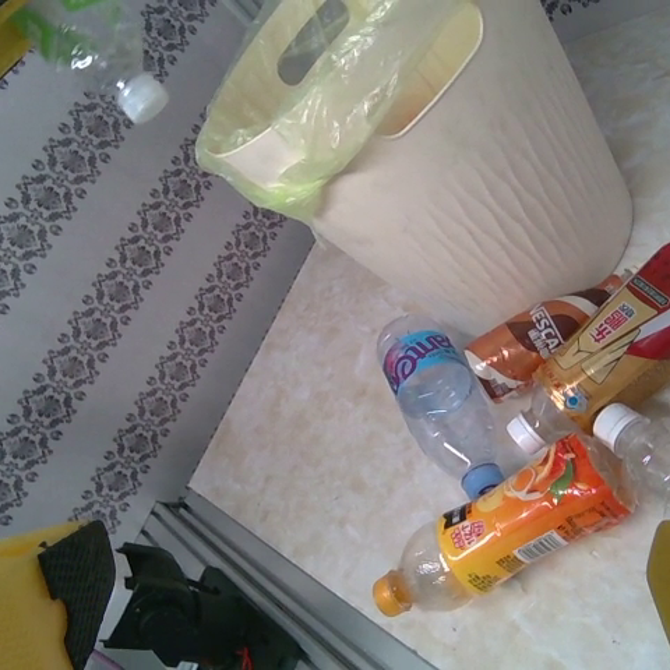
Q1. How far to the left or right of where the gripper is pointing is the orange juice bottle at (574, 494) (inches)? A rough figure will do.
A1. 5 in right

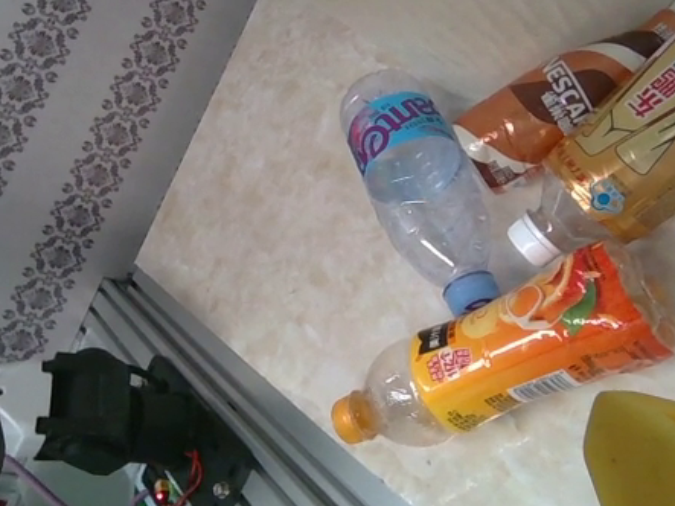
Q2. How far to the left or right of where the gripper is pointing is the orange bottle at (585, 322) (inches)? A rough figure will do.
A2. 6 in right

